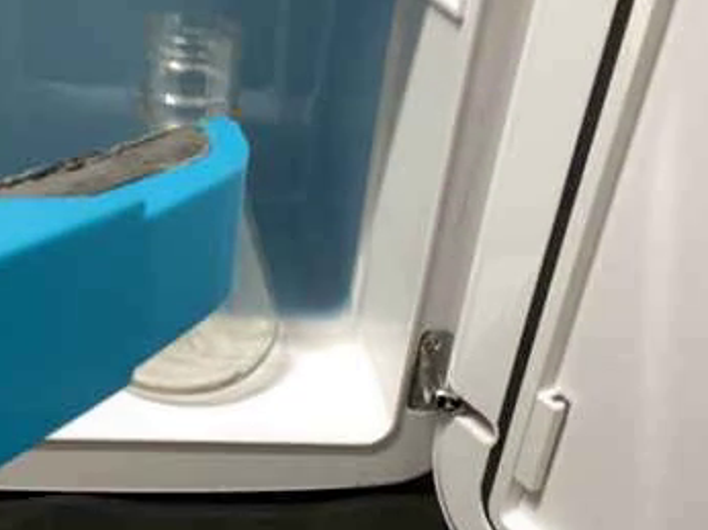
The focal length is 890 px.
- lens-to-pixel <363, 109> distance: 389 millimetres
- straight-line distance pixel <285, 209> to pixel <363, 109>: 128 millimetres
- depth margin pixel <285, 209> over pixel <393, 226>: 156 millimetres
